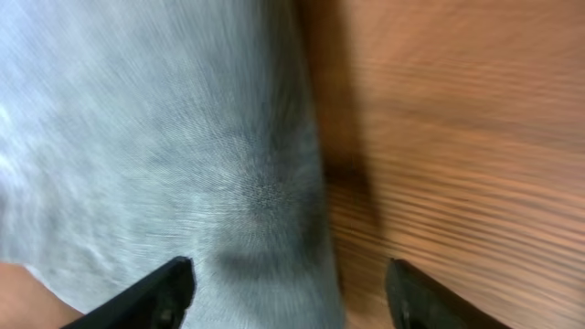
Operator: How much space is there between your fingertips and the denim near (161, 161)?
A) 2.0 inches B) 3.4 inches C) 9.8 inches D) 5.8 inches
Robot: B)
